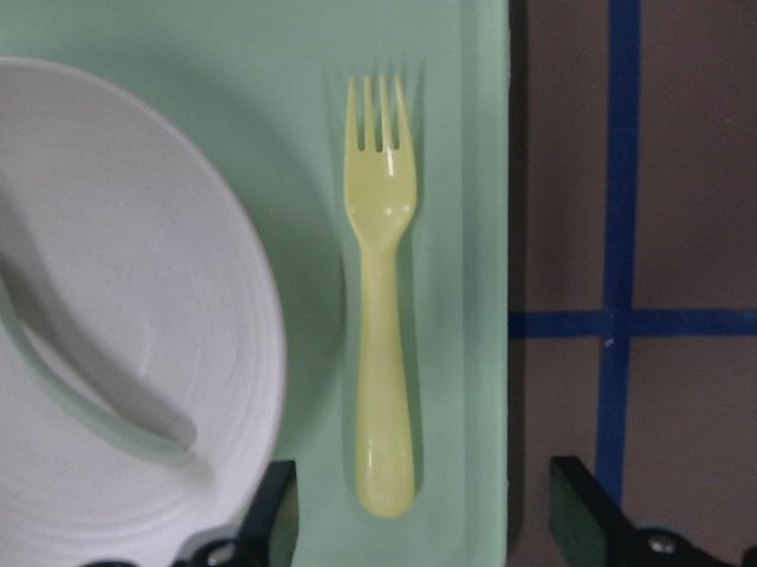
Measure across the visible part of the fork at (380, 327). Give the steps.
True size ≈ 16.4 cm
Endpoints: (380, 77), (380, 515)
Size in the image = 515 - 77 = 438 px
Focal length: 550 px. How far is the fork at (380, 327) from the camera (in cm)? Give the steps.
Distance from the camera = focal length × true size / size in the image = 550 × 16.4 / 438 = 20.6 cm
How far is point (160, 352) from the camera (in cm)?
22.0
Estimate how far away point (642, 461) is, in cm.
20.7
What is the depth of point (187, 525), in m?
0.214
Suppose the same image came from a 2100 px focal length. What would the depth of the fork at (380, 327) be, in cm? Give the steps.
Distance from the camera = focal length × true size / size in the image = 2100 × 16.4 / 438 = 78.6 cm
